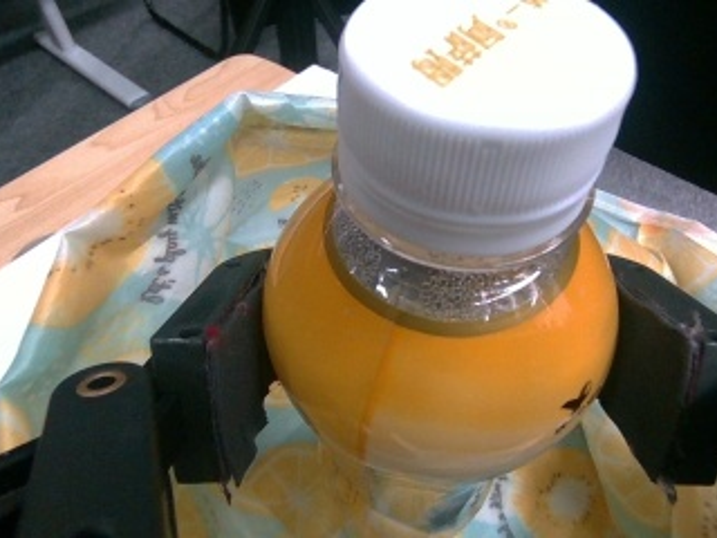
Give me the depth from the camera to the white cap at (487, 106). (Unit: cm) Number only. 4.9
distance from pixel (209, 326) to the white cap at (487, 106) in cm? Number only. 5.0
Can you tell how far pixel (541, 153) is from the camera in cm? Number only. 4.9
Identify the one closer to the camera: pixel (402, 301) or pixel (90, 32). pixel (402, 301)
